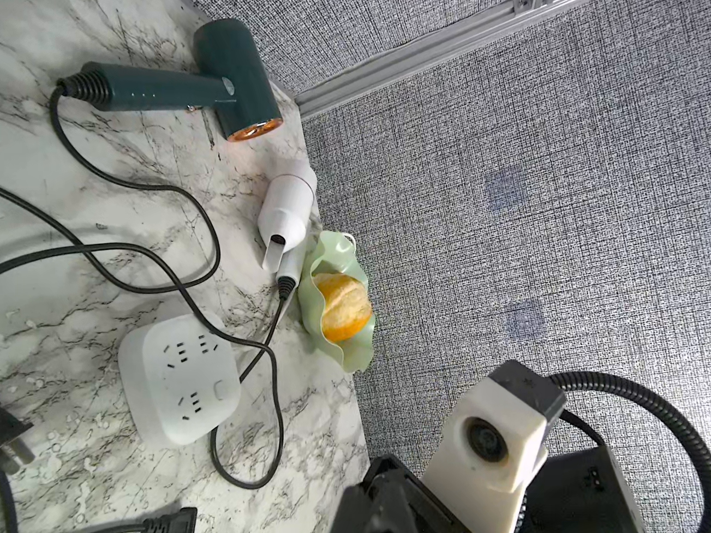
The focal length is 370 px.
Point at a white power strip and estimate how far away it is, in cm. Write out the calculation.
Position in the image: (179, 375)
Opposite edges: (163, 320), (198, 437)
Span in pixels = √((198 − 163)² + (437 − 320)²) = 122 px
Physical span ≈ 9.5 cm
Depth = focal length × physical span ÷ span in pixels = 370 × 9.5 ÷ 122 = 28.8 cm
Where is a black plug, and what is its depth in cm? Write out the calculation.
Position in the image: (172, 529)
Opposite edges: (144, 519), (194, 528)
Span in pixels = √((194 − 144)² + (528 − 519)²) = 51 px
Physical span ≈ 3.8 cm
Depth = focal length × physical span ÷ span in pixels = 370 × 3.8 ÷ 51 = 27.6 cm
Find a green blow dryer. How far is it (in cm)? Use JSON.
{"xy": [229, 88], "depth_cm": 41.2}
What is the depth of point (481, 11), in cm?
64.8
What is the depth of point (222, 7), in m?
0.512
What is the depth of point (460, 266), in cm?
70.9
